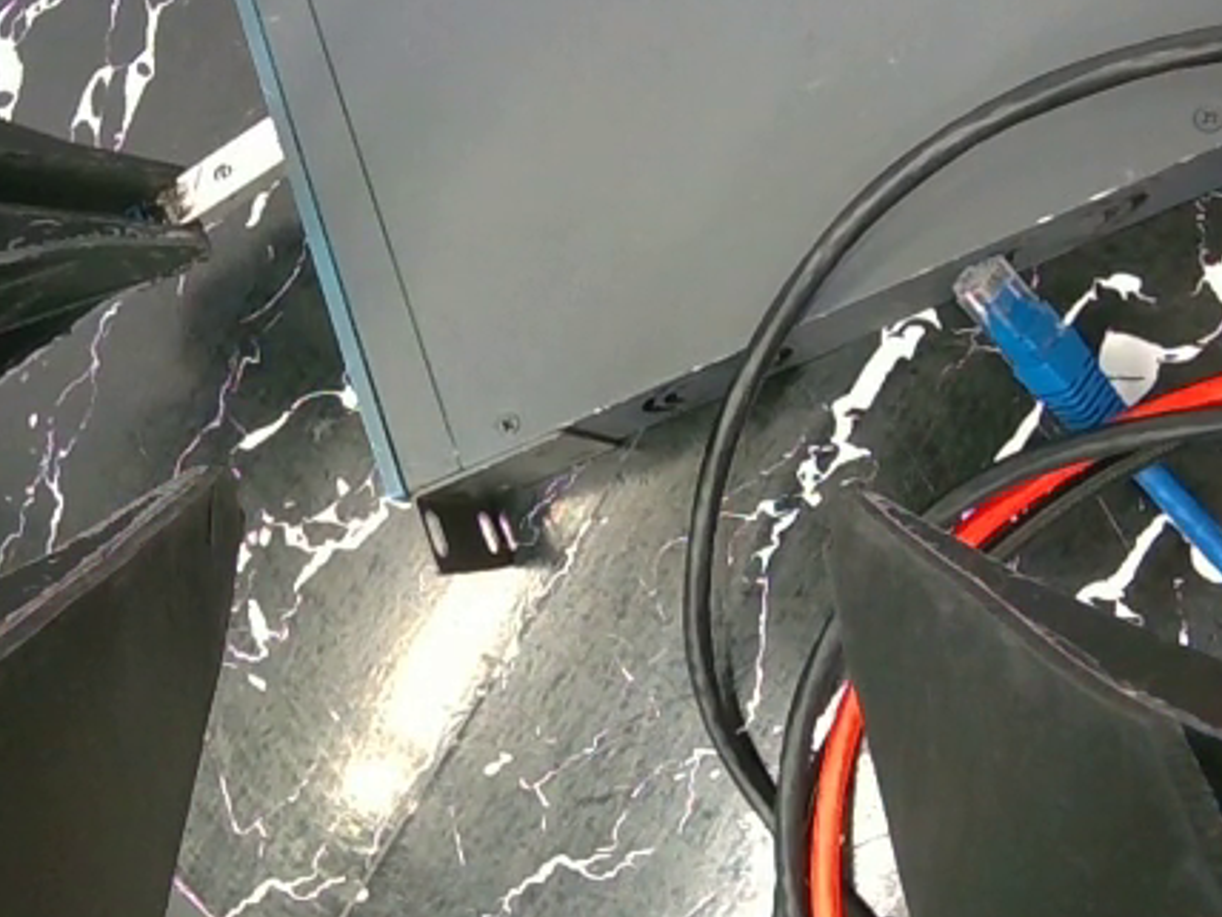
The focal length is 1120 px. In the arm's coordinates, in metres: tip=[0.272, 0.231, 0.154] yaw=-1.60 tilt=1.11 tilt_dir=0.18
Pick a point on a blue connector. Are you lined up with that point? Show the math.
Blue connector: at (1052, 361)
Going straight down, the gripper lands at: (715, 548)
Error right in the picture ≈ 0.072 m
Error up in the picture ≈ 0.036 m
Picture right, in the arm's axes = (cos(yaw), sin(yaw)) = (cos(-1.60), sin(-1.60)) = (-0.029, -1.000)
Picture up, in the arm's axes = (-sin(yaw), cos(yaw)) = (1.000, -0.029)
Move = error right × picture right + error up × picture up = 0.072 × (-0.029, -1.000) + 0.036 × (1.000, -0.029) = (0.034, -0.073) m
New position = tip + move = (0.272, 0.231) + (0.034, -0.073) = (0.306, 0.158) m
Length of the move = √(0.034² + (-0.073)²) = 0.081 m
Lined up (within 0.02 m)? 0.081 ≥ 0.02, so no
